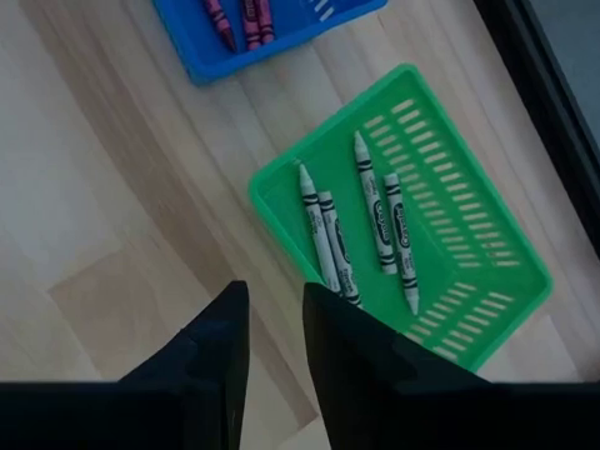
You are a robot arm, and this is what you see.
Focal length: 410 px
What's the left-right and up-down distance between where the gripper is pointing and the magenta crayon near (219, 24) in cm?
left by 2.3 cm / up by 8.3 cm
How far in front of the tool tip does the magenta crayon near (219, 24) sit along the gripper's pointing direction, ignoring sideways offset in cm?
16.5 cm
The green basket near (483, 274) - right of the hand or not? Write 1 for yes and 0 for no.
1
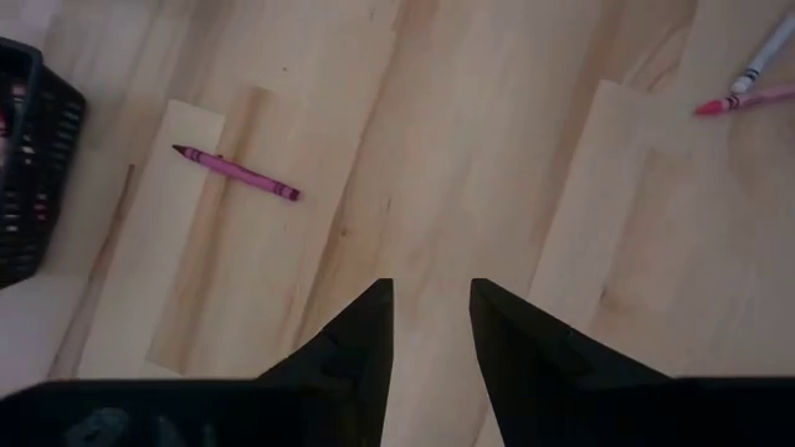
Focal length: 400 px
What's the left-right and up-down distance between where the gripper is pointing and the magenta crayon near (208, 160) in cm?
left by 14.0 cm / up by 0.6 cm
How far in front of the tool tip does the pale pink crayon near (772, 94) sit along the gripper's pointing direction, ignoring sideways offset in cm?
18.4 cm
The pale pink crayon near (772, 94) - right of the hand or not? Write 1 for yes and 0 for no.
1
